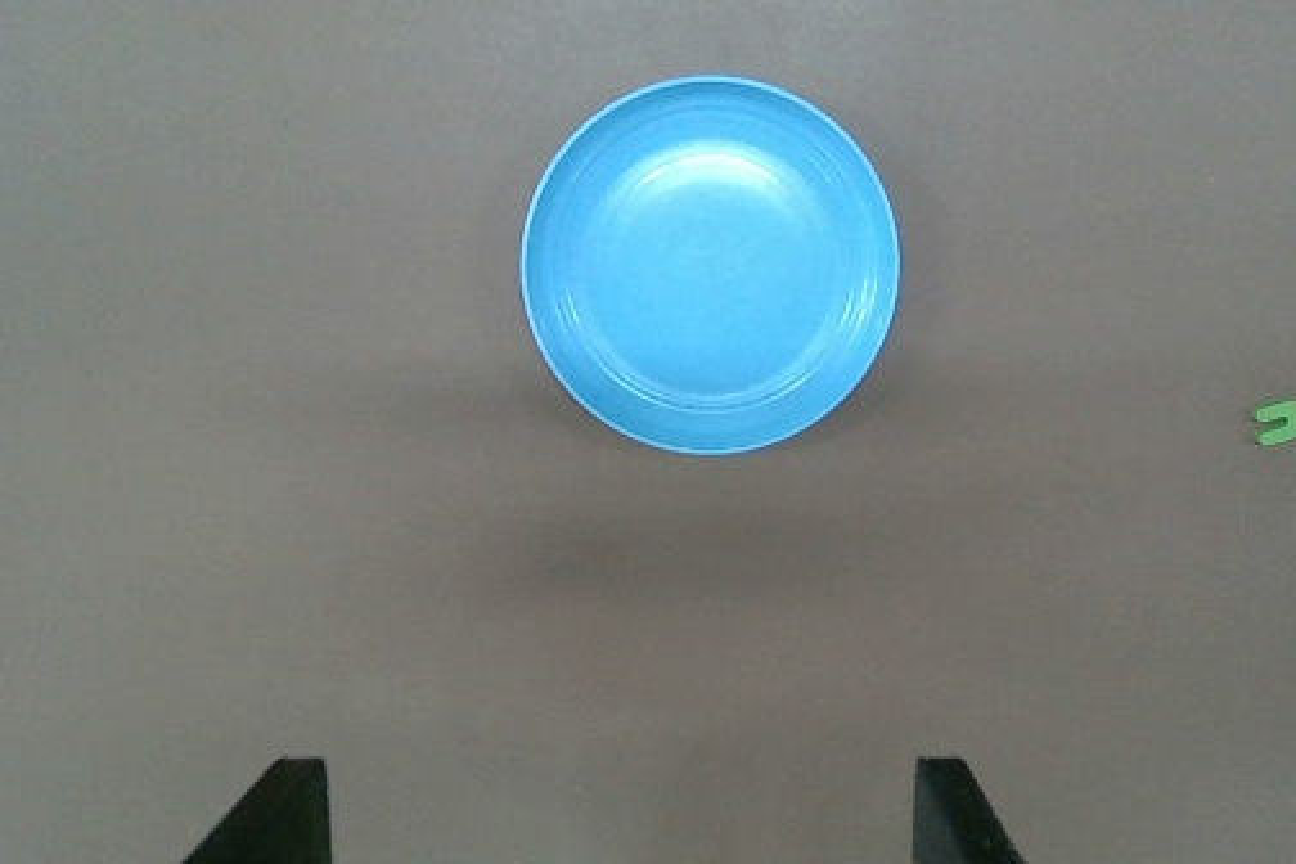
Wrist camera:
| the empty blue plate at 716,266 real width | 19.8 cm. |
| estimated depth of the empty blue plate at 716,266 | 53.5 cm. |
